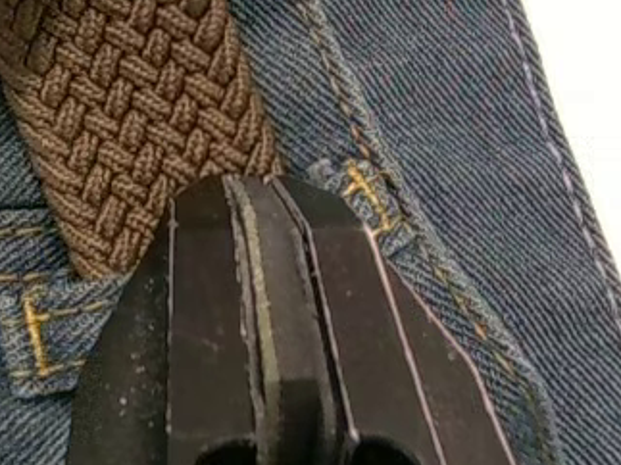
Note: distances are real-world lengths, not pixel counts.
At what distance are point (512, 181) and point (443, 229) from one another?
1.5 centimetres

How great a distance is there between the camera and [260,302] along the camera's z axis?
66 mm

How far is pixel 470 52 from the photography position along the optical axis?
112 millimetres

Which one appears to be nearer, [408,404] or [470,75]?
[408,404]

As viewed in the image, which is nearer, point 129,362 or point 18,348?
point 129,362

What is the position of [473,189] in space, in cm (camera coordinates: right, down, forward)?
(2.2, -0.6, 10.6)

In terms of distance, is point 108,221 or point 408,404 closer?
point 408,404

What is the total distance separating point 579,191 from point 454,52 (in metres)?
0.026

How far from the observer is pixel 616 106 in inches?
4.75

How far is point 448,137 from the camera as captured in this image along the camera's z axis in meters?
0.107

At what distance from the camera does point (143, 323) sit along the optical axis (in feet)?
0.216

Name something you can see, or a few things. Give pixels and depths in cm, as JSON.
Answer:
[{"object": "braided belt", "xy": [110, 33], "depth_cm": 8.9}]

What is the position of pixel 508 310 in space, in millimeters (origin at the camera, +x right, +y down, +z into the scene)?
(25, 10, 101)

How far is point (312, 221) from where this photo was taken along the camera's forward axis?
77 millimetres

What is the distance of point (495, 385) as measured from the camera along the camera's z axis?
0.096 m

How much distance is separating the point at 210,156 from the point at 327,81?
20 mm

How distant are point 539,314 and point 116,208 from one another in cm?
5.7

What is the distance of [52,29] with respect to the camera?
88mm
